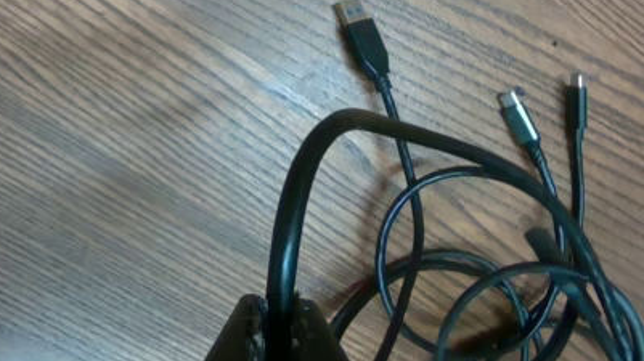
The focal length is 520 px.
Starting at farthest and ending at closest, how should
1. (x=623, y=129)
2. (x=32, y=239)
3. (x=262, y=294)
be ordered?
(x=623, y=129)
(x=262, y=294)
(x=32, y=239)

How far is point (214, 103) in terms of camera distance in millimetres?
244

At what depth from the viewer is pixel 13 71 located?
8.61 inches

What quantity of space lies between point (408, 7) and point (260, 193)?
0.396 ft

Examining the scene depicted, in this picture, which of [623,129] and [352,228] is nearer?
[352,228]

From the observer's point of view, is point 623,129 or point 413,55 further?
point 623,129

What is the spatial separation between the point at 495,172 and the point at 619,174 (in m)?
0.084

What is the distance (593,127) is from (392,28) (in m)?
0.131

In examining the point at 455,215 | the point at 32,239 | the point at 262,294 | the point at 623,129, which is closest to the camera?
the point at 32,239

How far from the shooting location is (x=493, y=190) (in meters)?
0.289

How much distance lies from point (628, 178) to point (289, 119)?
0.202m

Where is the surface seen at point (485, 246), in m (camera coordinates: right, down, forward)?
(0.088, 0.035, 0.291)

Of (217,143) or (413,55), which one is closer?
(217,143)

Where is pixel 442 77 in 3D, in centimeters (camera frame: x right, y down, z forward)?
(6.2, -5.4, 27.4)

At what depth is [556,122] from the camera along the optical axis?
11.60 inches

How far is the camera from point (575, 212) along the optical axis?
0.991 feet

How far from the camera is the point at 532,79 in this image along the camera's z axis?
28.8 centimetres

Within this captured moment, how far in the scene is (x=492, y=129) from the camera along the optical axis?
0.933 feet

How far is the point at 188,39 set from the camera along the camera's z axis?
237 mm

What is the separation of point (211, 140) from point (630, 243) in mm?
248

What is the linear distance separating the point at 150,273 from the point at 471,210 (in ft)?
0.552

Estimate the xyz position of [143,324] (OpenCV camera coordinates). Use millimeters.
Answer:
(-85, 68, 247)

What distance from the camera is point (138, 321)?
24.7 cm
